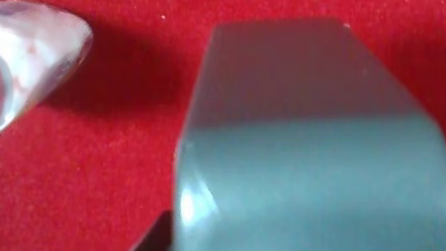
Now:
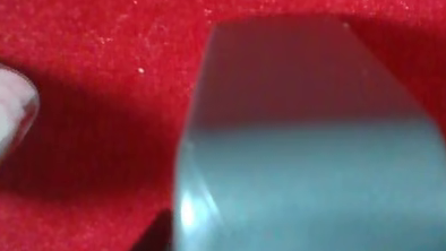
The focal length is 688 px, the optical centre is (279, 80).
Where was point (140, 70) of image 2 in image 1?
[163, 17]
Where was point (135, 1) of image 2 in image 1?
out of view
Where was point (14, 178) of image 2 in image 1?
[70, 97]
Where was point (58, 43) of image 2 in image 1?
out of view
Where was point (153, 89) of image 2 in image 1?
[171, 32]
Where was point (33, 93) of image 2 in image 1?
[89, 31]
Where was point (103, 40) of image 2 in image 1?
out of view
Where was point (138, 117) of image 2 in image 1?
[160, 52]
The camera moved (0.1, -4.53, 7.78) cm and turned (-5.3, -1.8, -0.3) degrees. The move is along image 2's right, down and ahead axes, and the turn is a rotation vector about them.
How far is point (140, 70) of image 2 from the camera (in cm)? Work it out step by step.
Match in image 1: (163, 17)
Lens distortion: small
Without the rotation = (163, 17) rotated by (5.3, 1.8, 0.3) degrees = (184, -48)
Shift in y = -48 - 70 = -118 px
Pixels from centre = -48 - 80 = -128 px
Depth = (focal length · move down - pixels from centre · move ahead) / shift = (688 · (-4.53) - (-128) · 7.78) / (-118) = (-3116.64 - (-995.84)) / (-118) = -2120.8 / (-118) = 18.0 cm
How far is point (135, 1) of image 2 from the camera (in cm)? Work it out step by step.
Match in image 1: out of view, so can't triangulate
Estimated depth ≈ 17.6 cm
